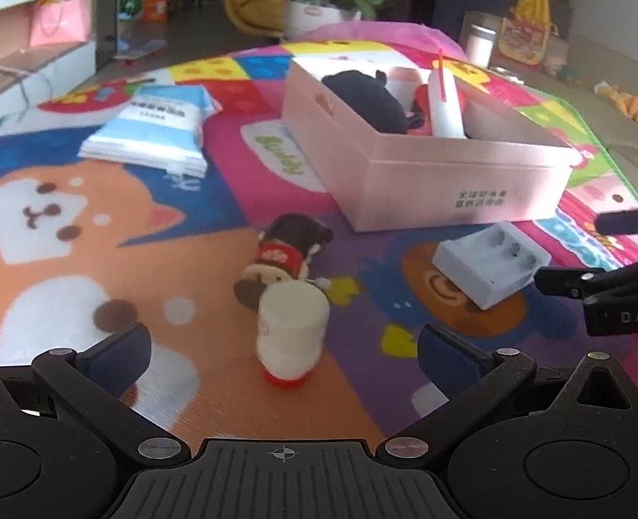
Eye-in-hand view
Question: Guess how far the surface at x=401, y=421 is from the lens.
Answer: 17.0 centimeters.

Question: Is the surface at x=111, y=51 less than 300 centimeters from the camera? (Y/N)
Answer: Y.

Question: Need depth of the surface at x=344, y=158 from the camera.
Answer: 27.5 centimeters.

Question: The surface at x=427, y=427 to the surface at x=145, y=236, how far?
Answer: 21.2 centimeters.

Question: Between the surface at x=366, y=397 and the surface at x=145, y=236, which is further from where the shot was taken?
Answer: The surface at x=145, y=236.

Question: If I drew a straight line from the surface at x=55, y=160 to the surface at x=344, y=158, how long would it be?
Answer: 23.2 centimeters.

